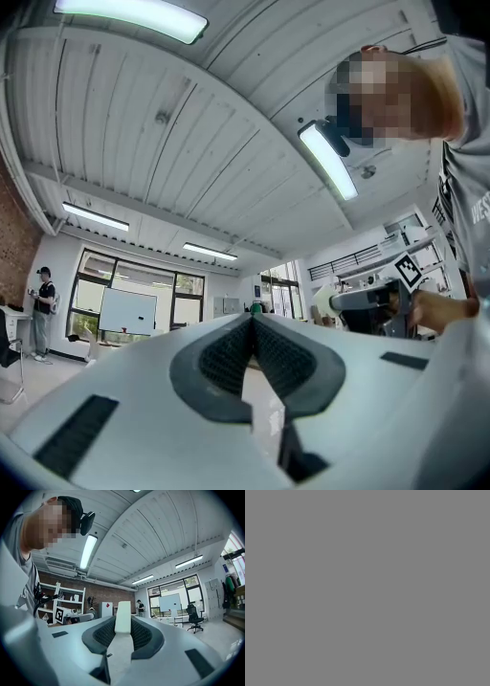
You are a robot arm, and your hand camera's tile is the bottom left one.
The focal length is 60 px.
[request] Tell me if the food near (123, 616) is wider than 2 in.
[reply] No.
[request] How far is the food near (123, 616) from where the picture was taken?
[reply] The depth of the food near (123, 616) is 3.6 in.
